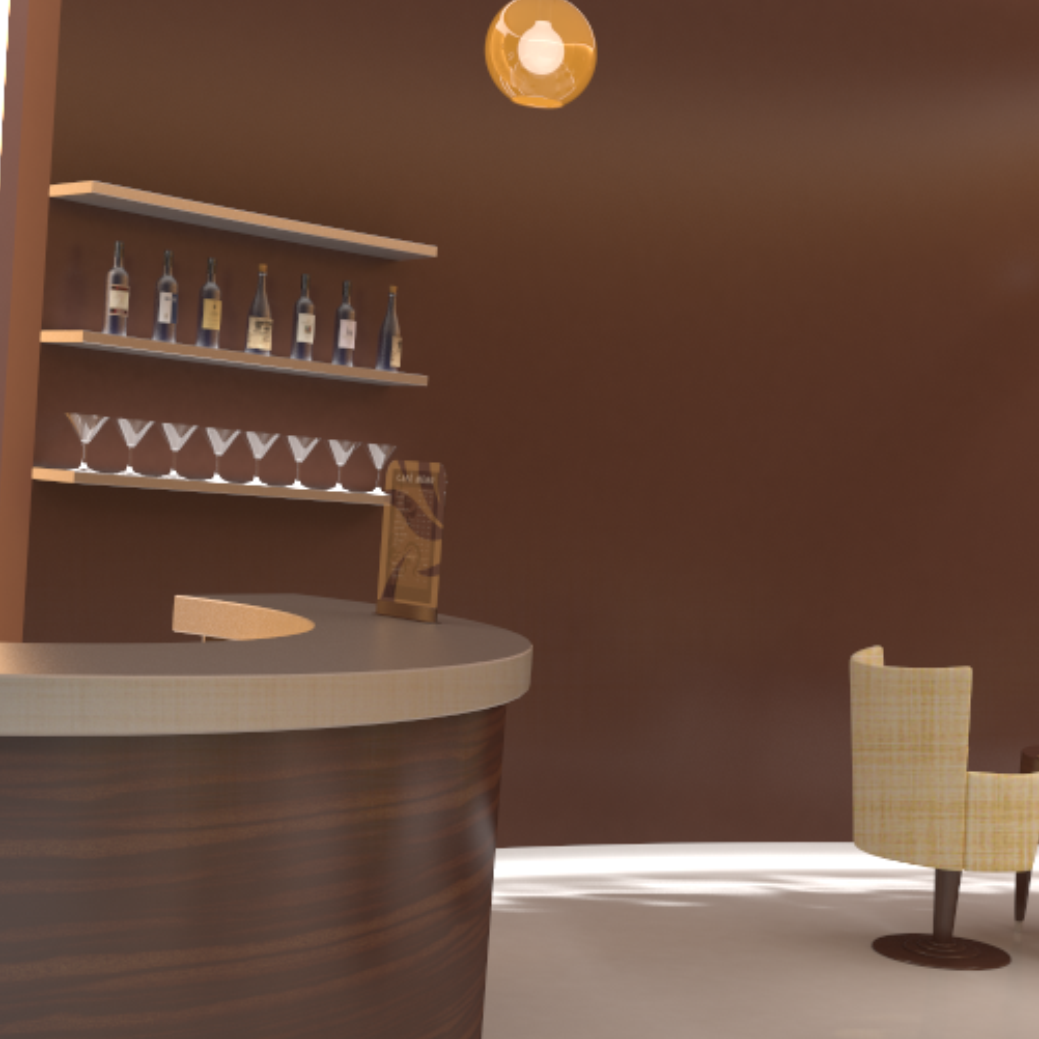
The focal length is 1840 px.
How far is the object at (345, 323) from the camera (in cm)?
629.3
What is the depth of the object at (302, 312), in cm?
618.5
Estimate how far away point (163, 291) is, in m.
5.789
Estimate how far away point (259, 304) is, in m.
6.036
